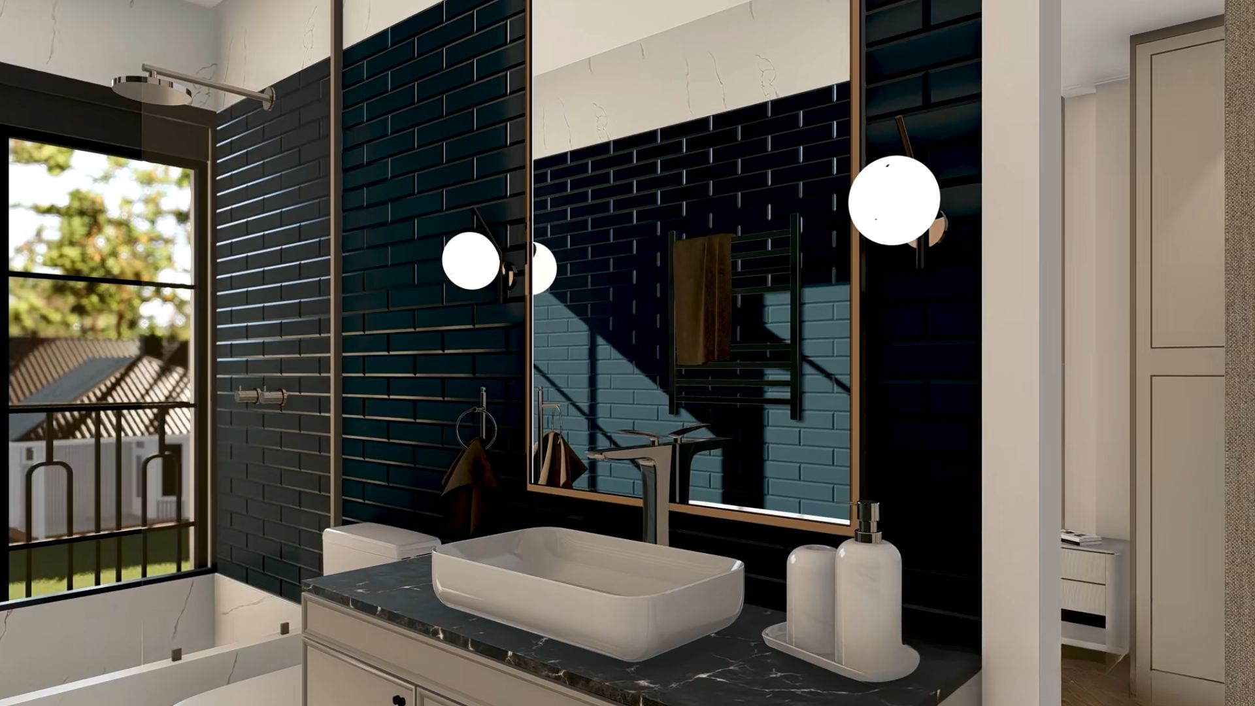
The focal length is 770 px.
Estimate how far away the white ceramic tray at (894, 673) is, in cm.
128.9
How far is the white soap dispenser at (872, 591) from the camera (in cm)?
124.2
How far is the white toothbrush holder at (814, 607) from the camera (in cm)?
133.6
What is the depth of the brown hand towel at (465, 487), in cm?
224.8
